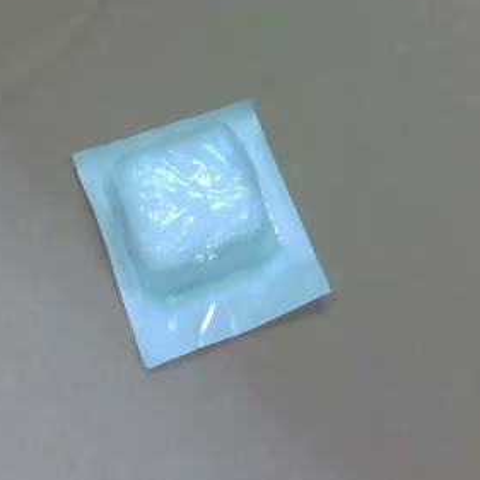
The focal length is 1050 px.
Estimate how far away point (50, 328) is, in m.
0.383
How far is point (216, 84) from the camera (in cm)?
42.5
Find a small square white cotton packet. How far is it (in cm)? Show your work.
Position in the image: (214, 258)
Endpoints: (167, 125), (239, 334)
Apparent size = √((239 - 167)² + (334 - 125)²) = 221 px
Actual size ≈ 8.4 cm
Distance from the camera = focal length · actual size / apparent size = 1050 · 8.4 / 221 = 39.9 cm
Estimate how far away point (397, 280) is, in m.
0.400
